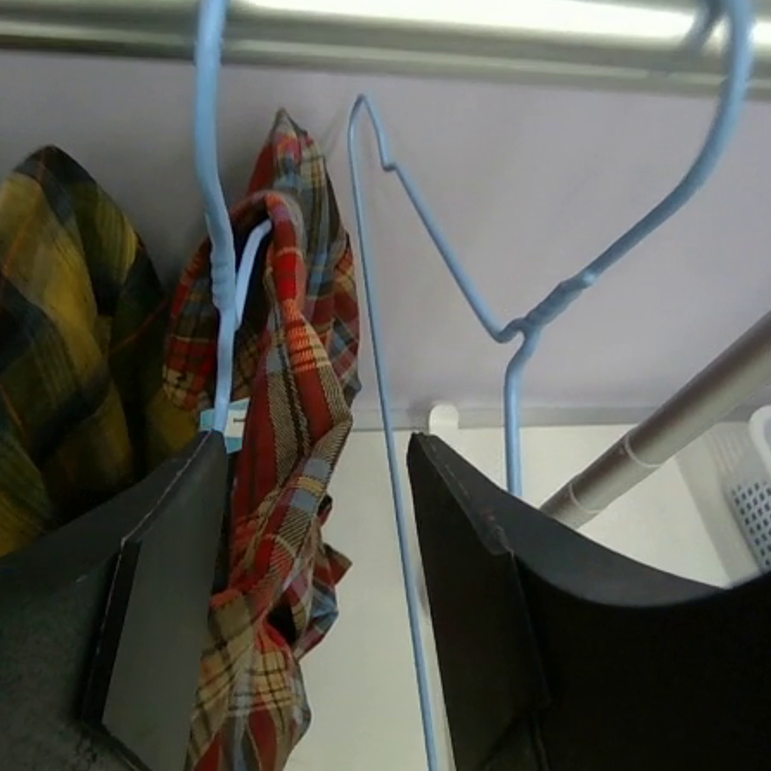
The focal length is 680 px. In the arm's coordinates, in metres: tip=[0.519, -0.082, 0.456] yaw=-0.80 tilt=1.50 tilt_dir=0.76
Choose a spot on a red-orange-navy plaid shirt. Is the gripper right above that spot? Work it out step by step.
Red-orange-navy plaid shirt: at (265, 557)
Going straight down, the gripper lands at: (292, 518)
Offset right in the picture ≈ -0.008 m
Offset up in the picture ≈ -0.012 m
Picture right, in the arm's axes = (cos(yaw), sin(yaw)) = (cos(-0.80), sin(-0.80)) = (0.697, -0.717)
Picture up, in the arm's axes = (-sin(yaw), cos(yaw)) = (0.717, 0.697)
Move = offset right · picture right + offset up · picture up = -0.008 · (0.697, -0.717) + (-0.012) · (0.717, 0.697) = (-0.014, -0.003) m
Target = tip + move = (0.519, -0.082) + (-0.014, -0.003) = (0.505, -0.085) m
Length of the move = √((-0.014)² + (-0.003)²) = 0.014 m
Lined up (within 0.02 m)? 0.014 < 0.02, so yes
